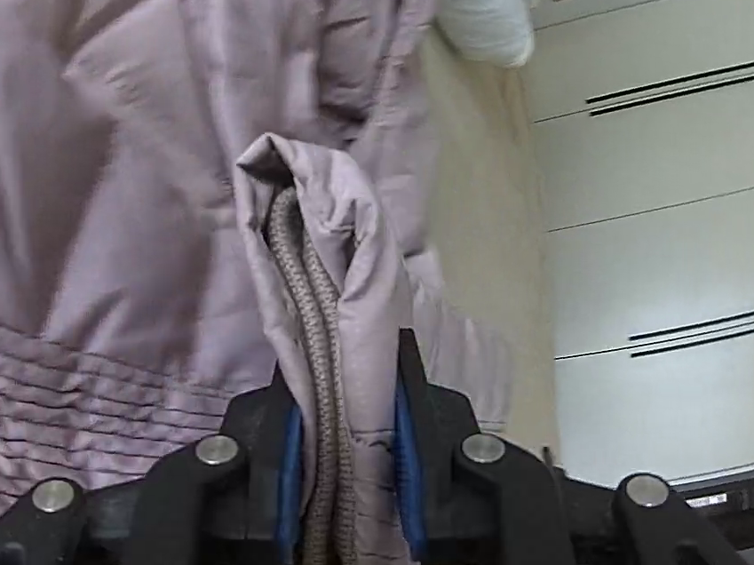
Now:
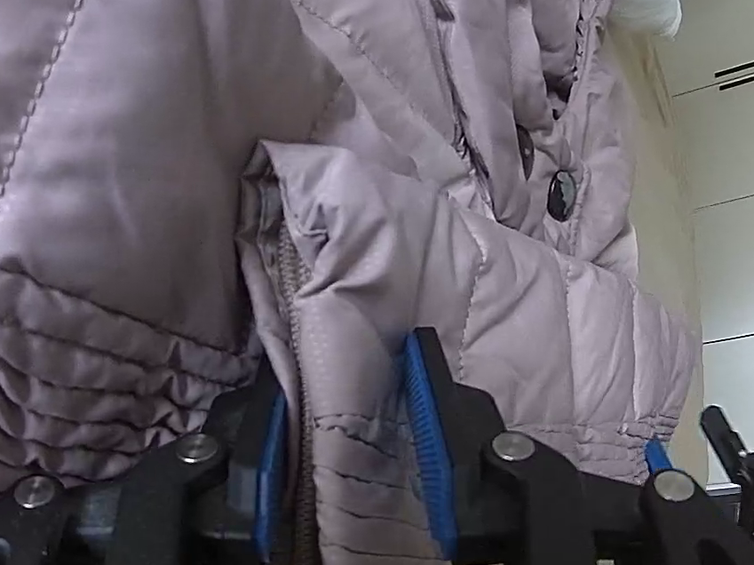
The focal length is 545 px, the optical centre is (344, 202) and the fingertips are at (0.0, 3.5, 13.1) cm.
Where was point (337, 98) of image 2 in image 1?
[116, 136]
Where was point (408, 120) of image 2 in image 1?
[166, 156]
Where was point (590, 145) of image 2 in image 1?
[379, 172]
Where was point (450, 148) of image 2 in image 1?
[211, 178]
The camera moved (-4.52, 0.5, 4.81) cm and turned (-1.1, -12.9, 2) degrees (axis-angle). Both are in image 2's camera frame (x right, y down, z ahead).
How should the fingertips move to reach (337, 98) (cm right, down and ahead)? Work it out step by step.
Same point in image 1: (116, 136)
Lens distortion: too large to triangulate
Depth: about 13.1 cm
Right of the camera = (x - centre x) * depth / focal length = (337 - 344) * 13.1 / 545 = -0.2 cm
Down from the camera = (y - centre y) * depth / focal length = (98 - 202) * 13.1 / 545 = -2.5 cm
From the fingertips = (right, down, depth) - fingertips = (-0.2, -2.5, 13.1) - (0.0, 3.5, 13.1) = (-0.2, -6.0, 0.0) cm
If I closed now, would that point be between the fingertips? no
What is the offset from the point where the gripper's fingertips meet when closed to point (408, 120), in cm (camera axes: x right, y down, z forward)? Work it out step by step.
Same point in image 1: (166, 156)
Lens distortion: too large to triangulate
Depth: about 17.5 cm
Right of the camera = (x - centre x) * depth / focal length = (408 - 344) * 17.5 / 545 = 2.1 cm
Down from the camera = (y - centre y) * depth / focal length = (120 - 202) * 17.5 / 545 = -2.6 cm
From the fingertips = (right, down, depth) - fingertips = (2.1, -2.6, 17.5) - (0.0, 3.5, 13.1) = (2.1, -6.1, 4.4) cm
If I closed now, would that point be between the fingertips? no
